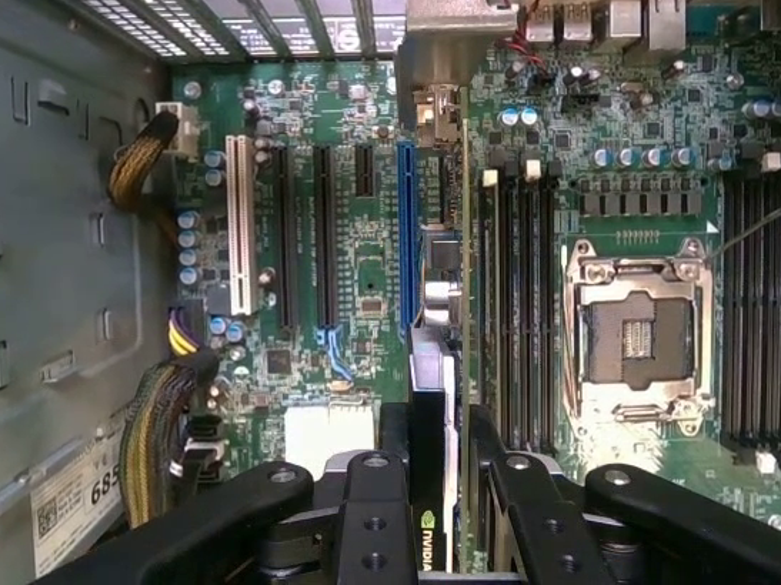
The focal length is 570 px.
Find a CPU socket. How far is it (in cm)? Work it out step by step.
Pixel: (637, 314)
Edge pixels: (638, 258), (638, 421)
Apparent size = 421 - 258 = 163 px
Real size ≈ 8.3 cm
Depth = focal length × real size / apparent size = 570 × 8.3 / 163 = 29.0 cm
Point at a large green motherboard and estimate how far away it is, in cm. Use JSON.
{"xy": [319, 350], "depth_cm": 28.4}
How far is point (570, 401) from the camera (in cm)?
28.6
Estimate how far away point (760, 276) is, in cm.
28.5
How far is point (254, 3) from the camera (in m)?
0.206
